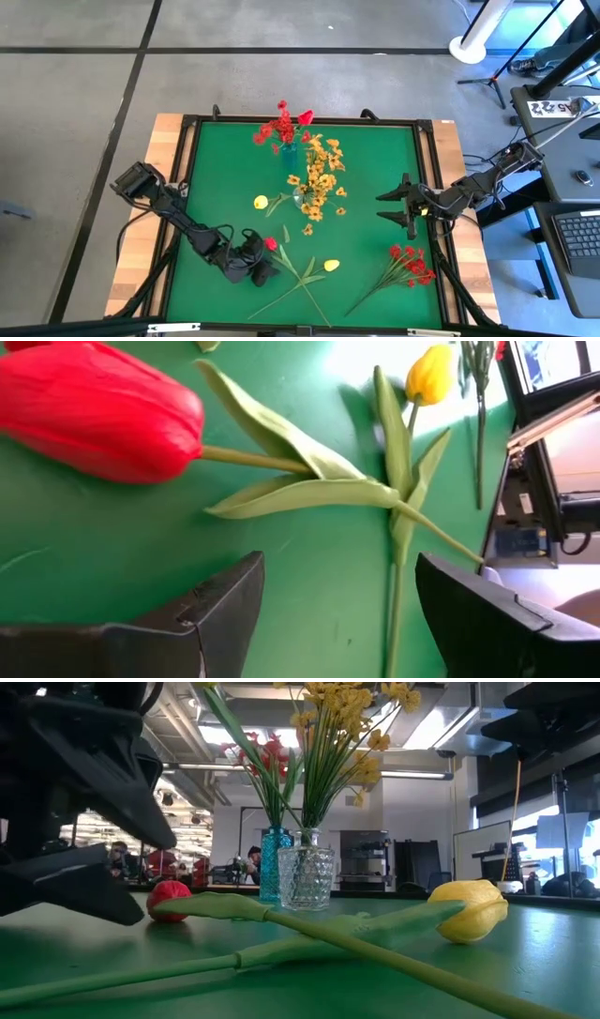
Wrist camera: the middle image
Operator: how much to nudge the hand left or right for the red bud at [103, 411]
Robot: Left by 56 millimeters.
